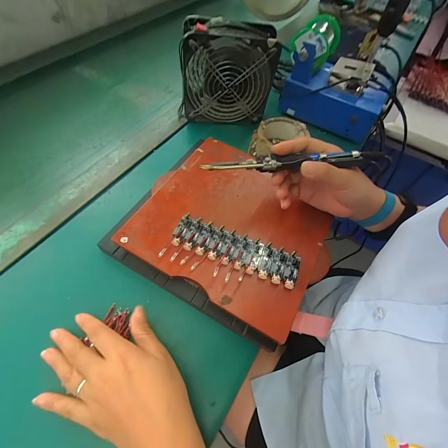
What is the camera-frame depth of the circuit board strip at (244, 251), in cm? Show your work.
Edge pixels: (174, 229), (298, 272)
Real size across the view ≈ 16.1 cm
Size in pixels = √((298 − 174)² + (272 − 229)²) = 131 px
Focal length ≈ 250 px
Depth = focal length × real size / size in pixels = 250 × 16.1 / 131 = 30.7 cm
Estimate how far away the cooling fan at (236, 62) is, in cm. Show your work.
Edge pixels: (219, 17), (219, 123)
Real size across the view ≈ 18.2 cm
Size in pixels = 123 − 17 = 106 px
Depth = focal length × real size / size in pixels = 250 × 18.2 / 106 = 42.9 cm
